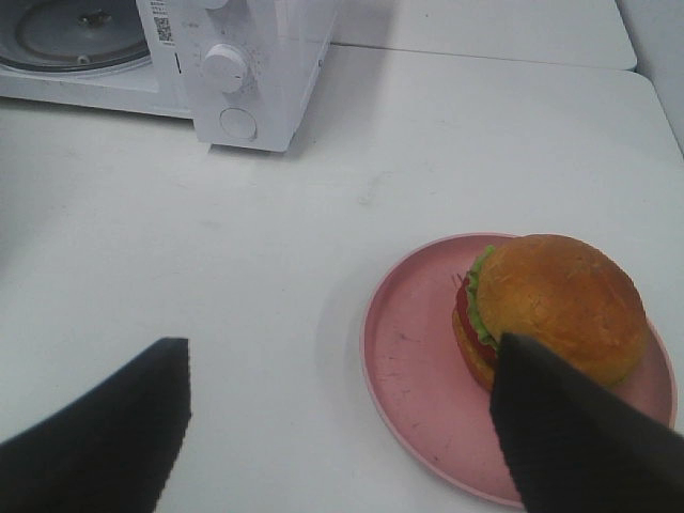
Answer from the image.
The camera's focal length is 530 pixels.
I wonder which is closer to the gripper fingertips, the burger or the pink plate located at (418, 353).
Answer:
the burger
